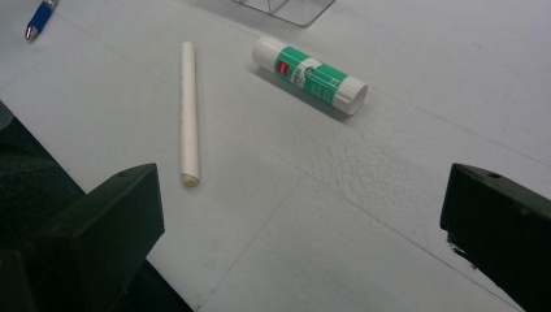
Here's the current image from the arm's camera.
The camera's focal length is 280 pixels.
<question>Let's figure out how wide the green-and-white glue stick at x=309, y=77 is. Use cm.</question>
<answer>approximately 2.3 centimetres</answer>
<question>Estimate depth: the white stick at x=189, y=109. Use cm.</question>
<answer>approximately 22.5 centimetres</answer>
